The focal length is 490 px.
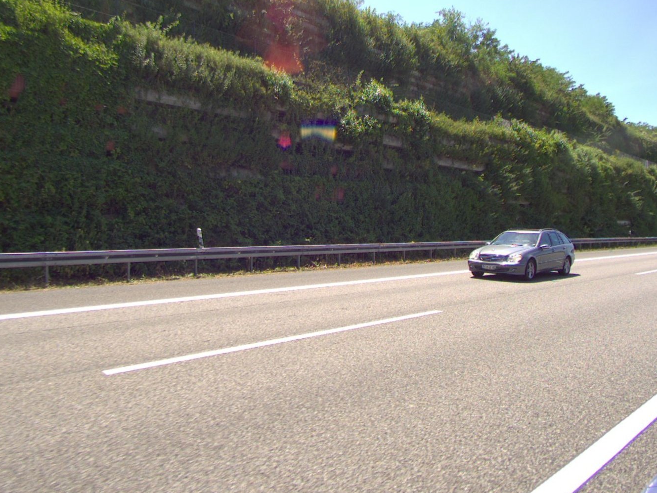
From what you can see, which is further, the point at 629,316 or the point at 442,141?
the point at 442,141

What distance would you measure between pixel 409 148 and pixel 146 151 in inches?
587

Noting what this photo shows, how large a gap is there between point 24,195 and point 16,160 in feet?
3.40

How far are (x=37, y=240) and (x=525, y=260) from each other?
1343 cm

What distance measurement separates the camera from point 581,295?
1081 cm

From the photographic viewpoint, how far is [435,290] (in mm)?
11516

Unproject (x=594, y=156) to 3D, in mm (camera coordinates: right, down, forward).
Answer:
(23603, -7828, 45791)

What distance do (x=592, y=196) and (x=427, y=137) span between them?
24.3m

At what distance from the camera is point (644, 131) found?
260 ft

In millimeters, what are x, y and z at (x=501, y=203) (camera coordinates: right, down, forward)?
(11119, -2682, 32939)

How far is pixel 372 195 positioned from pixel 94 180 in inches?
519

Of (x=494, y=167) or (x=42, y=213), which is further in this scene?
(x=494, y=167)

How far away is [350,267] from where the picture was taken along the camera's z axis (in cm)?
1689

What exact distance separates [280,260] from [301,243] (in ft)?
4.90

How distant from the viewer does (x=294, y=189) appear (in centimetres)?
1996

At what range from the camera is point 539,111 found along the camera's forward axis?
52.6 metres

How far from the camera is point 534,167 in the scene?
119 ft

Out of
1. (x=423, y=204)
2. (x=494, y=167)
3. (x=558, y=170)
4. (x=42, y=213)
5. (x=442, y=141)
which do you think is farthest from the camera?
(x=558, y=170)

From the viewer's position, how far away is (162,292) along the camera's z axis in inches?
394

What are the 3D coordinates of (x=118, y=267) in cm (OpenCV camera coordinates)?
(-612, 60, 1386)

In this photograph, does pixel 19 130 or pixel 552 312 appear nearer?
pixel 552 312

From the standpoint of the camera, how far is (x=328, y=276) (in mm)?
13905

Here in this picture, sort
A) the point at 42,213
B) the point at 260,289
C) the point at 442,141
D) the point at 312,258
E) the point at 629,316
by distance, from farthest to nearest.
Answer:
the point at 442,141
the point at 312,258
the point at 42,213
the point at 260,289
the point at 629,316
